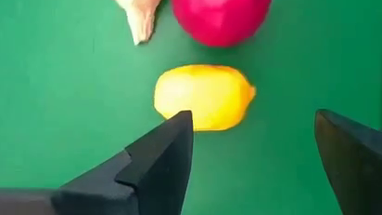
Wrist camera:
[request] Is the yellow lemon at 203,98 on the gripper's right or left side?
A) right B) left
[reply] B
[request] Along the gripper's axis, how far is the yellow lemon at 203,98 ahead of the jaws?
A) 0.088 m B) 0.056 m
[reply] A
